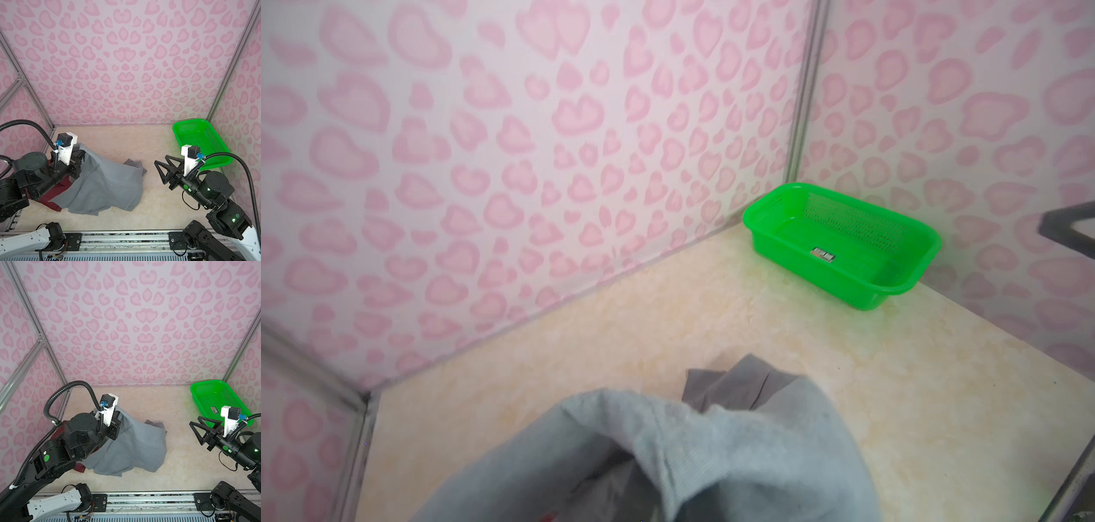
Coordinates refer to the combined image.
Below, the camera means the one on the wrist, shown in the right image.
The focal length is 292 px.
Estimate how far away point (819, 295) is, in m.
0.66
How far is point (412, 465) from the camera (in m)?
0.49
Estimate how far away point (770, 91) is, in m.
0.75
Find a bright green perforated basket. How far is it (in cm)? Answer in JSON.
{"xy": [844, 244], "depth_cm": 76.6}
